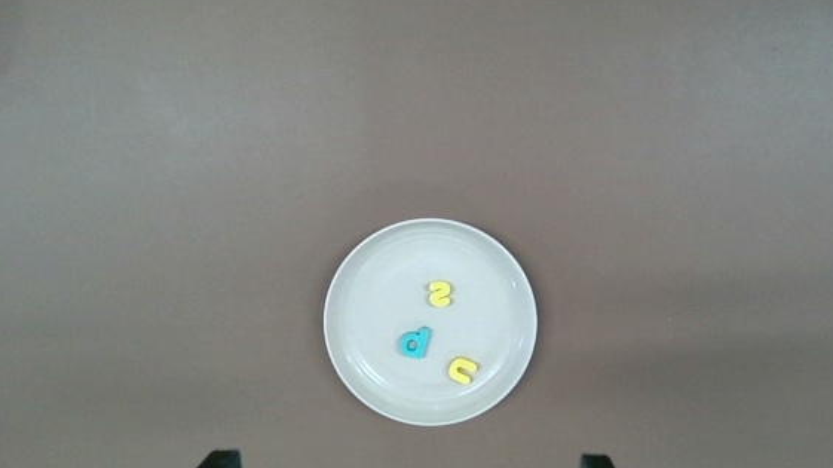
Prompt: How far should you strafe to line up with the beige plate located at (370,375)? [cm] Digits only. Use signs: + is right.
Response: -7

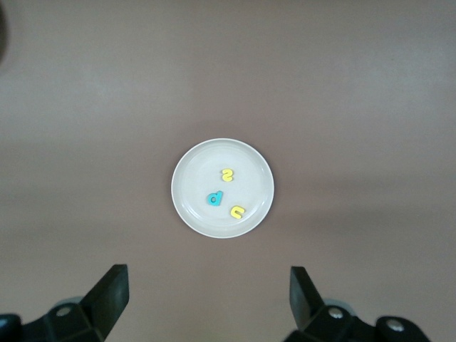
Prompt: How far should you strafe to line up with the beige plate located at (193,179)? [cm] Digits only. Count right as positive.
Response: -6

